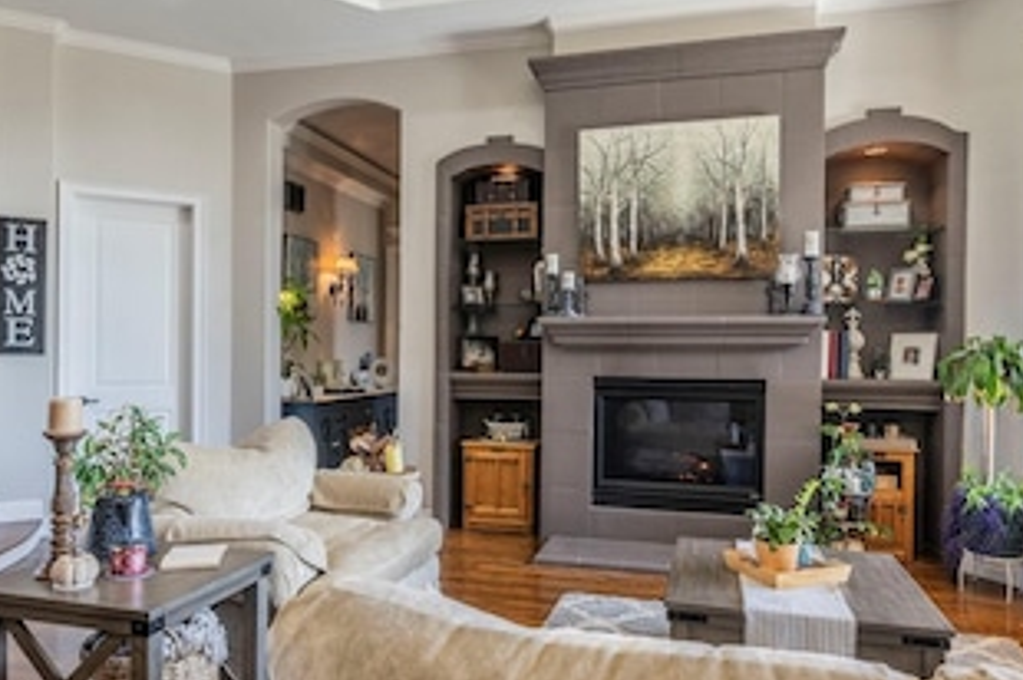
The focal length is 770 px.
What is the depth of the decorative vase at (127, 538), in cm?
224.6
